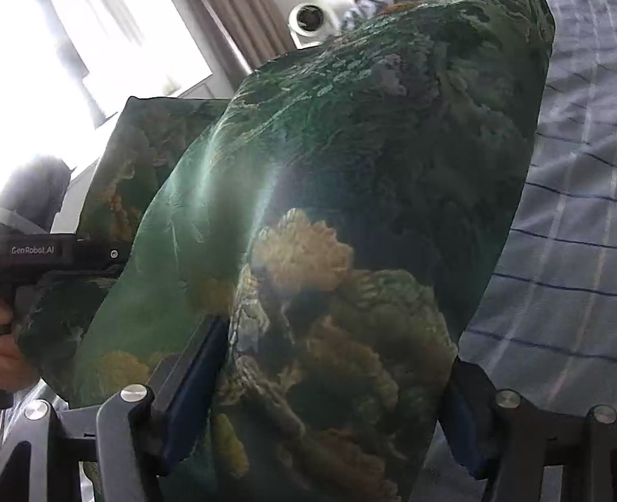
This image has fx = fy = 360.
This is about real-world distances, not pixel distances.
* **distance between pixel (211, 40) and pixel (364, 62):** 2332 millimeters
* **pixel (364, 238) to pixel (304, 499) dist:** 71 millimeters
* **pixel (304, 499)-pixel (452, 474) closer to camera:** pixel (304, 499)
* **d(pixel (82, 91), pixel (478, 81)):** 2990 millimeters
* **more remote of pixel (82, 91) and pixel (364, 62):** pixel (82, 91)
